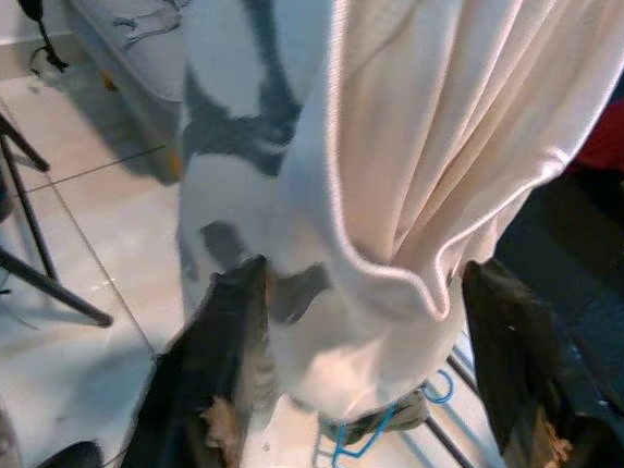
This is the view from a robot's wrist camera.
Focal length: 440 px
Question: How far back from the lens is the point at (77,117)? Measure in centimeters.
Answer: 109 centimeters.

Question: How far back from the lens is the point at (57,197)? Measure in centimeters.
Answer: 96 centimeters.

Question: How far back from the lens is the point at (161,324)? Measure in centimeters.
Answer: 88 centimeters.

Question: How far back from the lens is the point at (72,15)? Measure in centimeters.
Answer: 84 centimeters.

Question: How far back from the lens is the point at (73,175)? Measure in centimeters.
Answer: 100 centimeters.

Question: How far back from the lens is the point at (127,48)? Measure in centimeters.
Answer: 76 centimeters.

